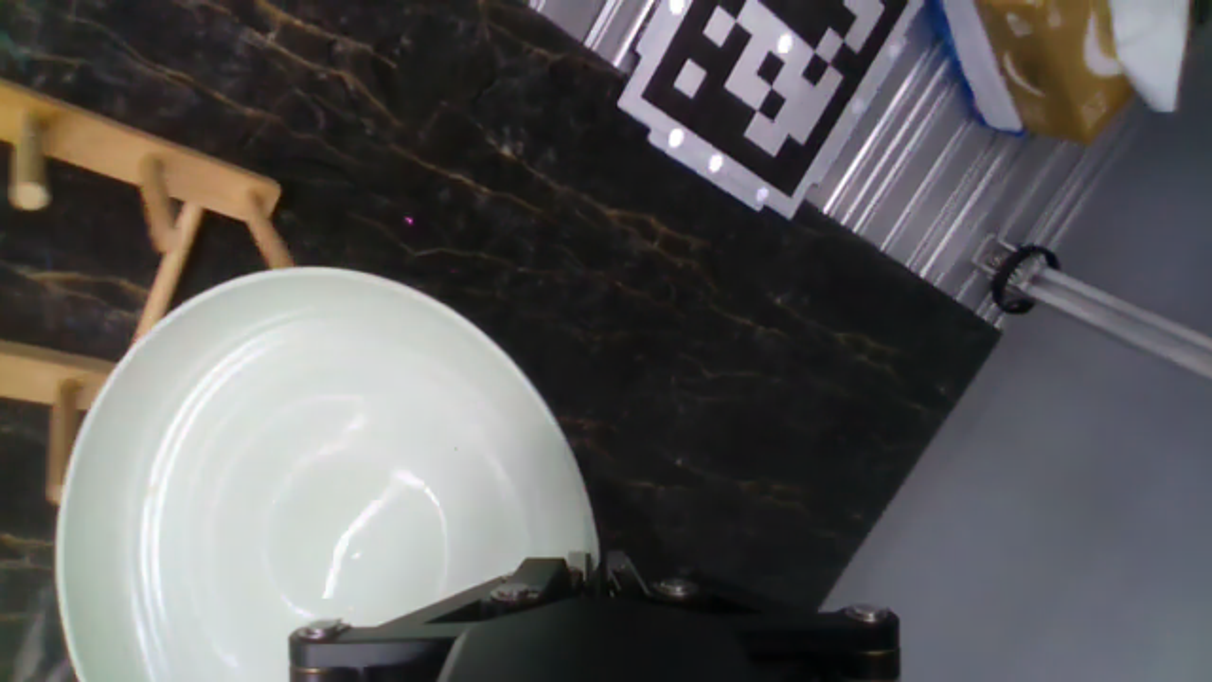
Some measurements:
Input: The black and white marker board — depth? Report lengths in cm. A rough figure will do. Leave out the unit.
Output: 54
